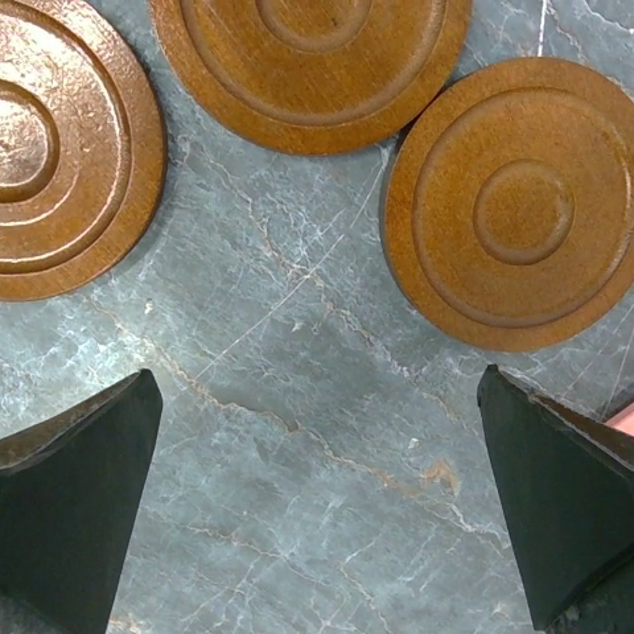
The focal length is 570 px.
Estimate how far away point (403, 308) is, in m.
0.230
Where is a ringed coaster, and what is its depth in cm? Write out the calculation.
Location: (313, 73)
Endpoints: (180, 77), (447, 77)
Apparent span = 447 - 180 = 267 px
Real span ≈ 9.2 cm
Depth = focal length × real span / apparent span = 570 × 9.2 / 267 = 19.6 cm
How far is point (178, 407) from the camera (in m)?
0.230
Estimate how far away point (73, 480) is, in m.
0.099
